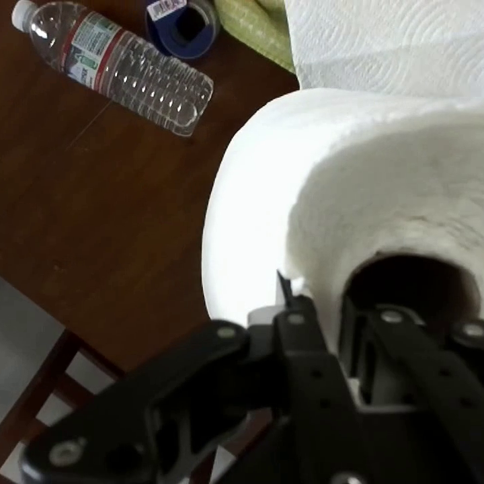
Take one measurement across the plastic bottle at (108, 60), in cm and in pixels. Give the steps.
Physical span ~ 6.5 cm
Endpoints: (92, 89), (125, 30)
Span in pixels = sqrt((125 - 92)**2 + (89 - 30)**2) = 68 px
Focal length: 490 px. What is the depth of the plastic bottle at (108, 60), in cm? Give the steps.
Depth = focal length * physical span / span in pixels = 490 * 6.5 / 68 = 46.8 cm
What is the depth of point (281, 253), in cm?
15.6
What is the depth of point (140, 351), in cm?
72.0
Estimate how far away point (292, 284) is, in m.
0.15
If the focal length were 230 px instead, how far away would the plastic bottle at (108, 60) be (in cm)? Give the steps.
Depth = focal length * physical span / span in pixels = 230 * 6.5 / 68 = 22.0 cm
